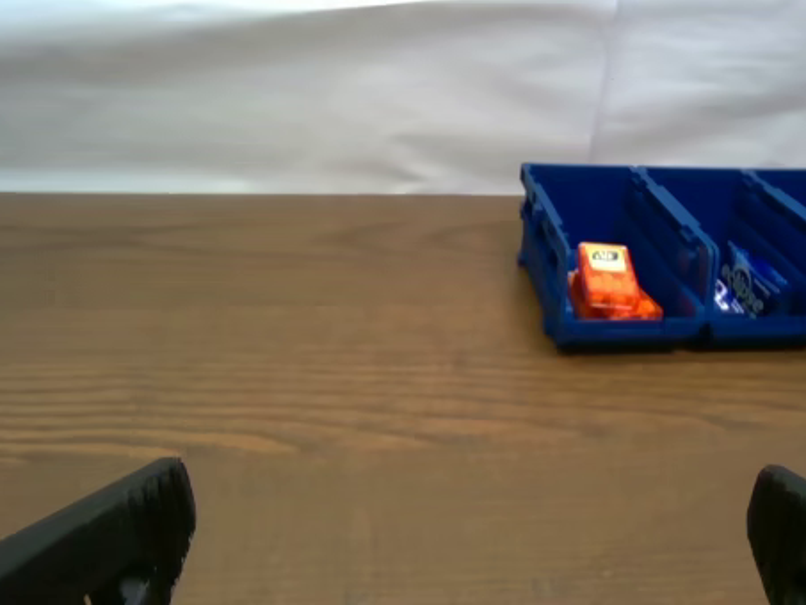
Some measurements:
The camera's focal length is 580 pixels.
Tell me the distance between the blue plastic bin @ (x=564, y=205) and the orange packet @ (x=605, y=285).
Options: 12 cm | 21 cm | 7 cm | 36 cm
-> 12 cm
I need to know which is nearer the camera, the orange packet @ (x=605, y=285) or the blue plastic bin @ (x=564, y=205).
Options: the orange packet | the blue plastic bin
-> the orange packet
